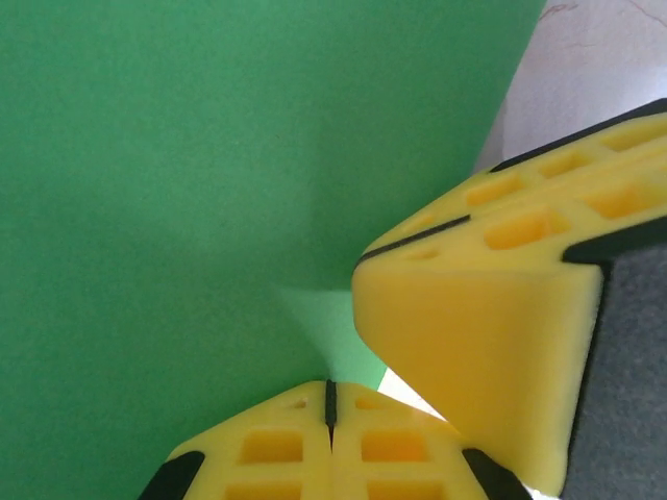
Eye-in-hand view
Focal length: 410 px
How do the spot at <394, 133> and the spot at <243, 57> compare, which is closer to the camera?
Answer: spot at <243, 57>
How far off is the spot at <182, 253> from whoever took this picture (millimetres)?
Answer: 66
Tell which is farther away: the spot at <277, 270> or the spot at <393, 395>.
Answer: spot at <393, 395>
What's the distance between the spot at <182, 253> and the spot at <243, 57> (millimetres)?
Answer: 32
